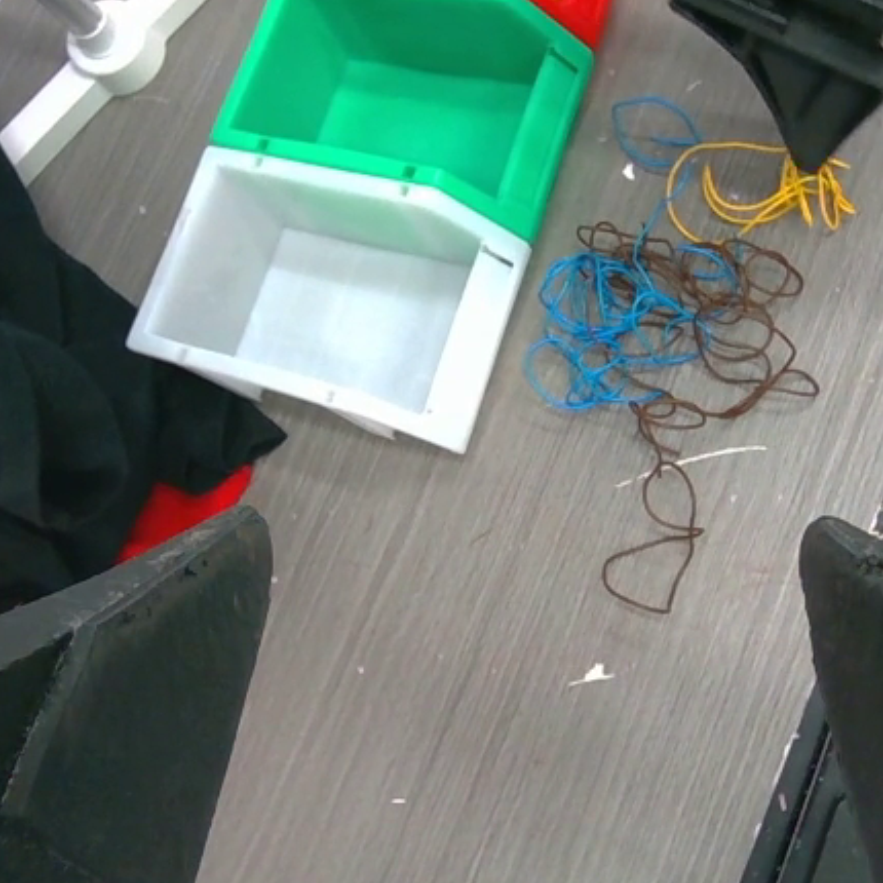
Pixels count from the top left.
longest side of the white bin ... 184 millimeters
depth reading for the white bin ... 534 millimeters
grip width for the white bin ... 120 millimeters
